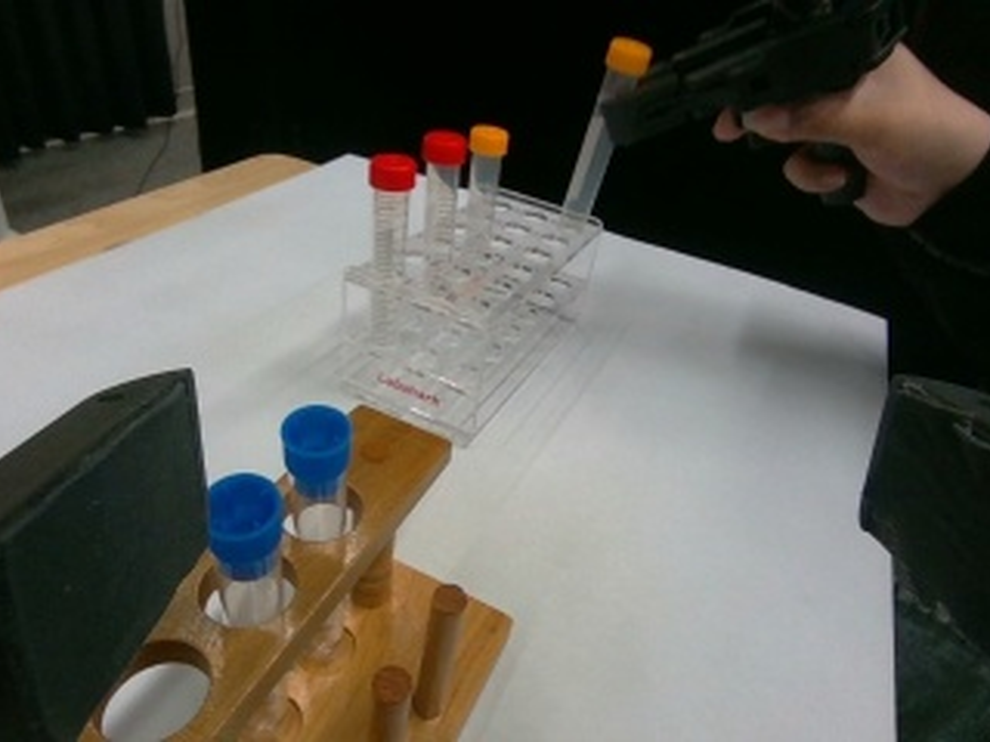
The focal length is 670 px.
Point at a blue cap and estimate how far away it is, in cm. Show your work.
Location: (245, 527)
Edge pixels: (245, 474), (245, 579)
Size in pixels = 579 − 474 = 105 px
True size ≈ 2.1 cm
Depth = focal length × true size / size in pixels = 670 × 2.1 / 105 = 13.4 cm
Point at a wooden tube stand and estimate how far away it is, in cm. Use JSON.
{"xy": [249, 656], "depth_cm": 14.7}
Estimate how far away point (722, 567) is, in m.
0.295
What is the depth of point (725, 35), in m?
0.352
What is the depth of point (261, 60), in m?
1.306
